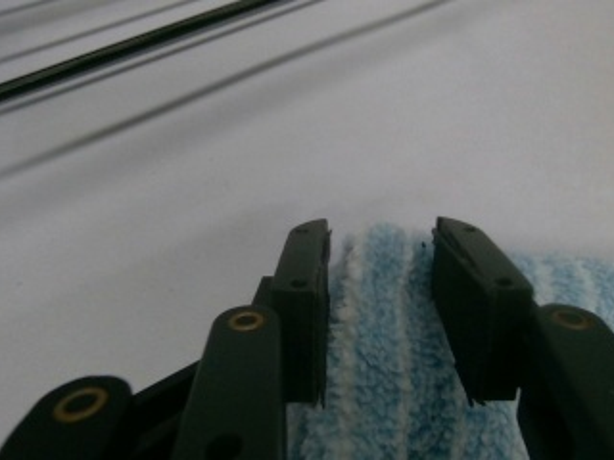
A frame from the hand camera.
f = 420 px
lens-to-point (497, 27) distance (cm):
16.3
distance from camera to point (68, 347) (cm):
10.7
greater camera distance (point (313, 338), point (58, 244)):
point (58, 244)
point (415, 368) observed depth (cm):
8.6
distance between point (58, 244) and point (415, 368) (cm):
9.8
point (50, 83) camera distance (cm):
13.3
depth at point (66, 188) (cm):
12.2
